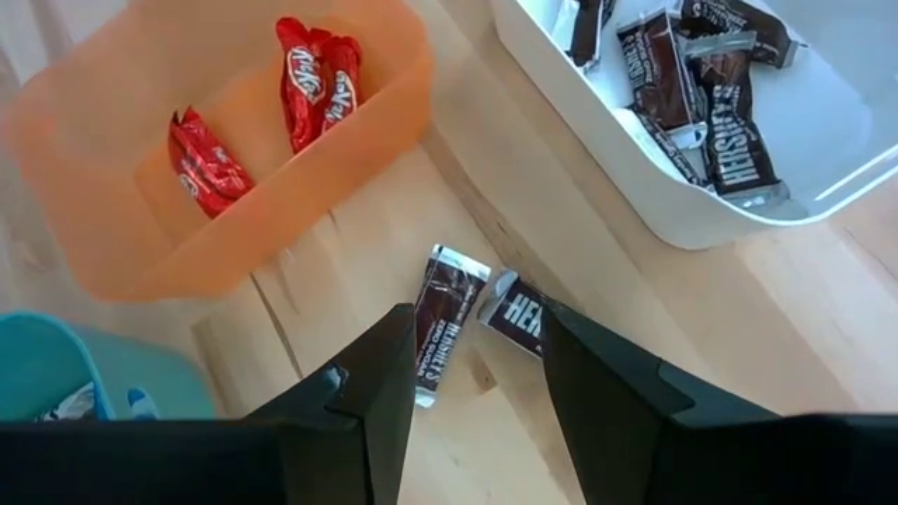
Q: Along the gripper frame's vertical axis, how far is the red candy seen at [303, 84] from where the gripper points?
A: Up 5.3cm
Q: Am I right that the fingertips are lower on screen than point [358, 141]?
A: Yes
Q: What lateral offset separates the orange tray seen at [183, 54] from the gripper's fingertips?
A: Left 15.5cm
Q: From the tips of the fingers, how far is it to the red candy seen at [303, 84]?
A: 19.0cm
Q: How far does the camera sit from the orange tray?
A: 24.6cm
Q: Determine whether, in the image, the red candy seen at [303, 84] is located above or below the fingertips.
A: Above
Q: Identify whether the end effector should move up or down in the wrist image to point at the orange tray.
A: Up
